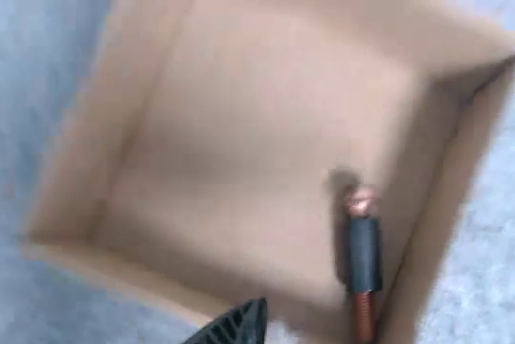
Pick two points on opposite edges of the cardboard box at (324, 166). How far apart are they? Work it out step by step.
True size ≈ 15.9 cm
Edge pixels: (90, 76), (457, 217)
Apparent size = √((457 − 90)² + (217 − 76)²) = 393 px
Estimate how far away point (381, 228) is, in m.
0.223
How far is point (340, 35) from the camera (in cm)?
22.5
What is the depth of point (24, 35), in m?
0.221
